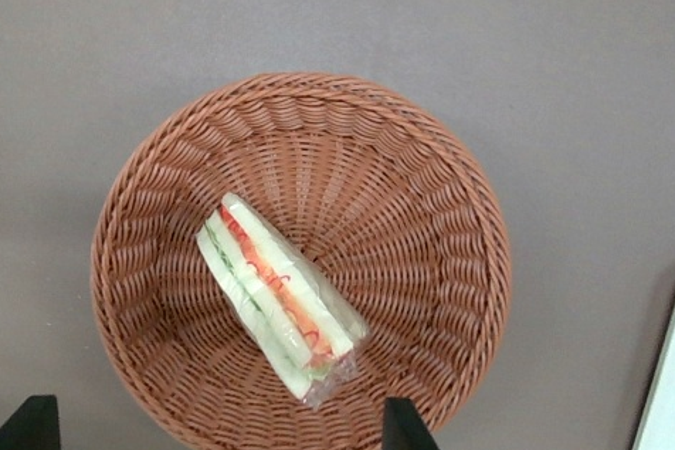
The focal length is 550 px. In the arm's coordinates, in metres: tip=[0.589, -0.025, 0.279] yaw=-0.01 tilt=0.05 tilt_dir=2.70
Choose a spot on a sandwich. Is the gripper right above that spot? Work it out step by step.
Sandwich: at (275, 297)
Spot straight below the gripper: (259, 266)
Gap right in the picture ≈ 0.011 m
Gap up in the picture ≈ -0.017 m
Picture right, in the arm's axes = (cos(yaw), sin(yaw)) = (cos(-0.01), sin(-0.01)) = (1.000, -0.010)
Picture up, in the arm's axes = (-sin(yaw), cos(yaw)) = (0.010, 1.000)
Move = gap right × picture right + gap up × picture up = 0.011 × (1.000, -0.010) + (-0.017) × (0.010, 1.000) = (0.011, -0.017) m
Target = tip + move = (0.589, -0.025) + (0.011, -0.017) = (0.600, -0.042) m
Length of the move = √(0.011² + (-0.017)²) = 0.02025 m
Lined up (within 0.02 m)? 0.02025 ≥ 0.02, so no
